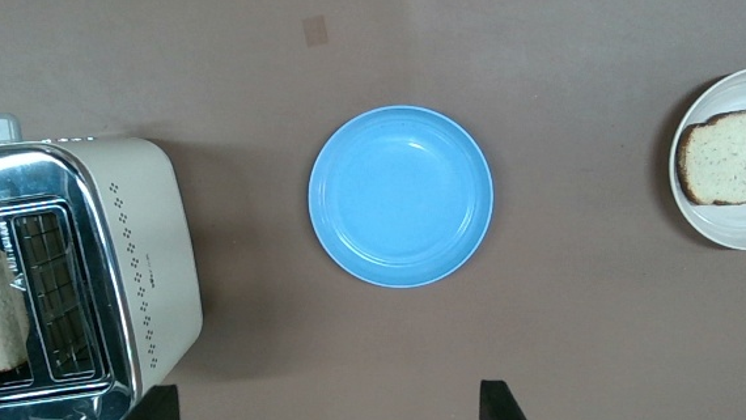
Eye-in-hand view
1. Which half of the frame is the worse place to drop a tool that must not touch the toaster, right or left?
Left
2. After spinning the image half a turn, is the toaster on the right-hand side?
Yes
